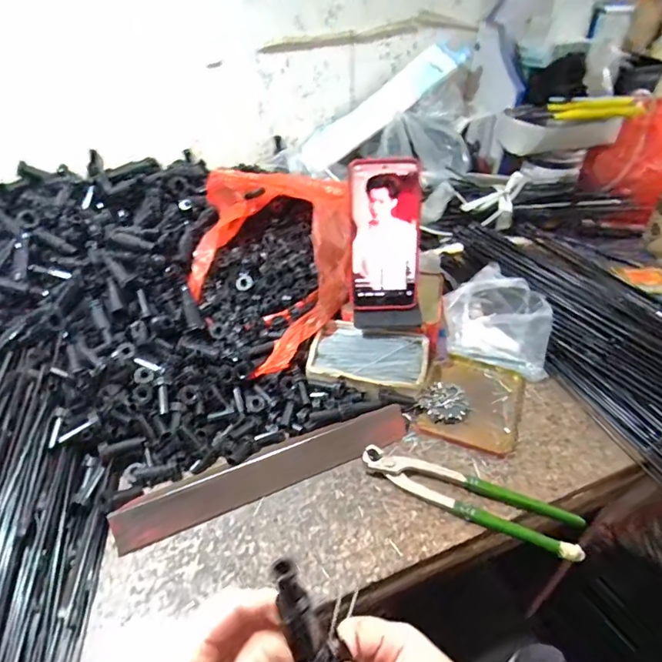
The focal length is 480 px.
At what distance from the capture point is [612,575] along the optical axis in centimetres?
55.1

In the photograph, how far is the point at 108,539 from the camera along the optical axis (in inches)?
16.80

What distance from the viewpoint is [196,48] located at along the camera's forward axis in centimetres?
70.9

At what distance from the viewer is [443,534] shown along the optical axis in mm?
429

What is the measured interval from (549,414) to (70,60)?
0.823m

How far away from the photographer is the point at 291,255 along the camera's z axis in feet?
2.094

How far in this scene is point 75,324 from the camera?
577 millimetres

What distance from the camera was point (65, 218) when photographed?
0.664 meters

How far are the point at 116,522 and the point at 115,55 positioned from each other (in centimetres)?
66.1

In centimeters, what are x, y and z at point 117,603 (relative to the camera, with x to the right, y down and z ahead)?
(-17.4, 22.1, 39.2)

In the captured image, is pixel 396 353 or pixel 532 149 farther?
pixel 532 149

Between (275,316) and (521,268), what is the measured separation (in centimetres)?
34.7

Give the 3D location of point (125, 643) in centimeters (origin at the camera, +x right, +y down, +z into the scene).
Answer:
(-15.8, 24.0, 37.0)

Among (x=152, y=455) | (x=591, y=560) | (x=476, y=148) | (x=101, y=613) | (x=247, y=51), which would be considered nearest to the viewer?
(x=101, y=613)

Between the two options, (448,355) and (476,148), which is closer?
(448,355)

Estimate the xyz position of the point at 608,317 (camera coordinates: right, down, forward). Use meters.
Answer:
(0.334, -0.016, 0.579)

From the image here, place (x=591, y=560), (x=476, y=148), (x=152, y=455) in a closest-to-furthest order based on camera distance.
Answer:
(x=152, y=455), (x=591, y=560), (x=476, y=148)

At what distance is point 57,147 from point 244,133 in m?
0.283

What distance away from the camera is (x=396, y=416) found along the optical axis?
19.91 inches

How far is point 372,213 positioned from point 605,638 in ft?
1.765

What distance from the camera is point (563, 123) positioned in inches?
31.82

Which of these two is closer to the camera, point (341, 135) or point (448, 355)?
point (448, 355)

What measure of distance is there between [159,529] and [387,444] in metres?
0.232
